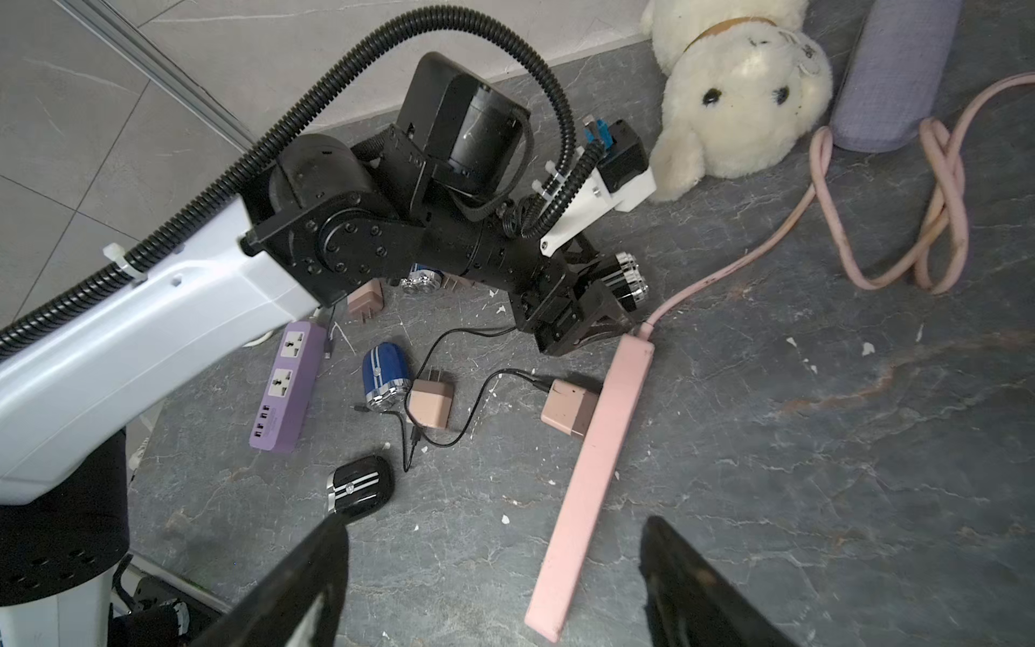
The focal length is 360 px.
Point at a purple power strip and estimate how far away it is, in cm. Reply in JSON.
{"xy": [292, 376], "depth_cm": 46.8}
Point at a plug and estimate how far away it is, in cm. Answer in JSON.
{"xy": [569, 407], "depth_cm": 32.6}
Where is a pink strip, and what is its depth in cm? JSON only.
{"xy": [627, 373], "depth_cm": 30.4}
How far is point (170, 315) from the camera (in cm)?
15.9
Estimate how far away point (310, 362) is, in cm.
48.6
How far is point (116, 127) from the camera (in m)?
0.62
